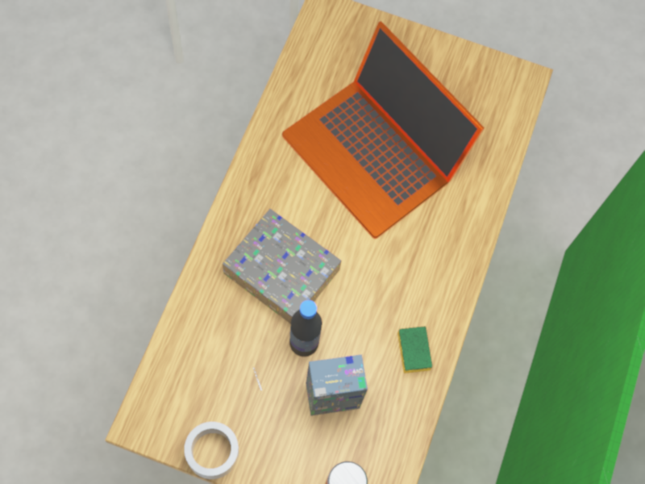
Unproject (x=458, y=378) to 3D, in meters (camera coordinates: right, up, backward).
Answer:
(0.402, -0.405, -2.930)

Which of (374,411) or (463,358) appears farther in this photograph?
(463,358)

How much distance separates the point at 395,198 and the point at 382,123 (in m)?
0.181

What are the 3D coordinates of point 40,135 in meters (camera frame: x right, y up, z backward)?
(-0.897, 0.340, -3.150)

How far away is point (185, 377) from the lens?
1962 mm

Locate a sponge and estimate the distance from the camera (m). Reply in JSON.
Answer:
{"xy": [414, 349], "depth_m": 1.977}

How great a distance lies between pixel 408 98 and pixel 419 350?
0.534 m

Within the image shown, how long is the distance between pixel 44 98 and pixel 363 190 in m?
1.506

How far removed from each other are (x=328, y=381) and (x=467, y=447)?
1185mm

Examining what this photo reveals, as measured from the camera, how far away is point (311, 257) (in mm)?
2004

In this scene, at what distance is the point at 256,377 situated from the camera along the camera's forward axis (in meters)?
1.967

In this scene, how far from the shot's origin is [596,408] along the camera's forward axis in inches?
78.19

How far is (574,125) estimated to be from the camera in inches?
128.37

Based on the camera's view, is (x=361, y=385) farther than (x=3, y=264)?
No

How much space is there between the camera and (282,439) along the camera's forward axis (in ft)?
6.326

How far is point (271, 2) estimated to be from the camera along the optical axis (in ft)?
11.070

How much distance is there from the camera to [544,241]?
3.104 metres

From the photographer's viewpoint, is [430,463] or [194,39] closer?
[430,463]
